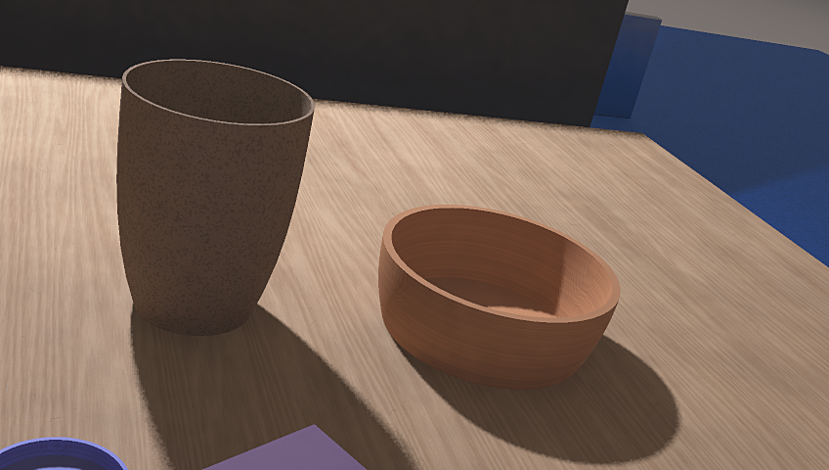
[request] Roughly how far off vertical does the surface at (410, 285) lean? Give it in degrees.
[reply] 2
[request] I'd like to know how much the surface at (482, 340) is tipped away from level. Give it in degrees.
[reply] 83
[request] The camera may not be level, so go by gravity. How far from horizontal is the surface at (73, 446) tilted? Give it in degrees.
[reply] 86
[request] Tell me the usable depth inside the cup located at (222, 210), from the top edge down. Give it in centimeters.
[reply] 12
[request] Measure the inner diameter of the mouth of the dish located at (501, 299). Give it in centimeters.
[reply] 13
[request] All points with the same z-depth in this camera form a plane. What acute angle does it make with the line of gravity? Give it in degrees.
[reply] 24
